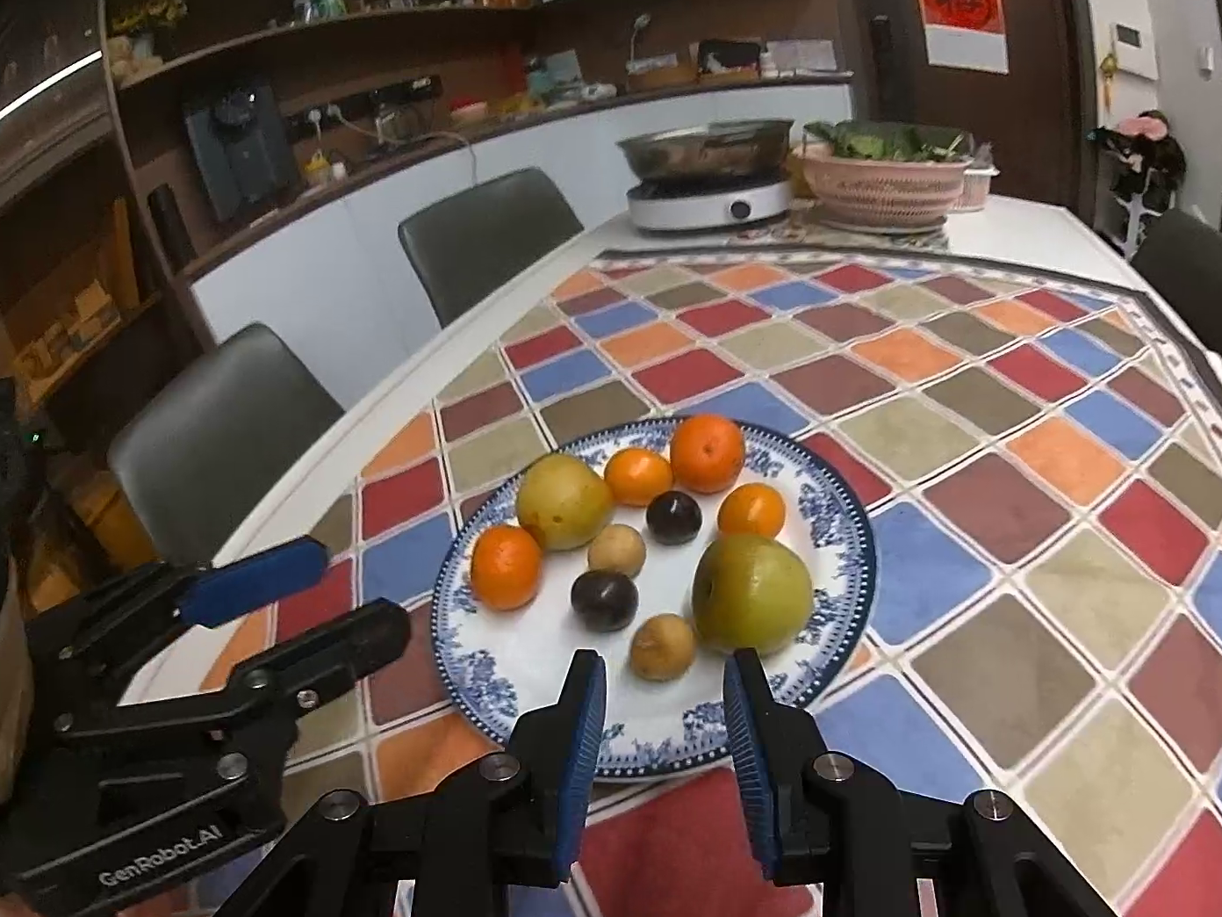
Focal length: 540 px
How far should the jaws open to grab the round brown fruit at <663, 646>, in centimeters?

Something like 2.4 cm.

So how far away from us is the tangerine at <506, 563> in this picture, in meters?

It's roughly 0.239 m from the lens.

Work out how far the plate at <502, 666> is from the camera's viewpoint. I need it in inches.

That's 9.0 in.

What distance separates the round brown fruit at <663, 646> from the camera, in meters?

Somewhere near 0.200 m.

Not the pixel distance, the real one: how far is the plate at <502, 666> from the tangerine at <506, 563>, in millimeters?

About 47 mm, straight-line.

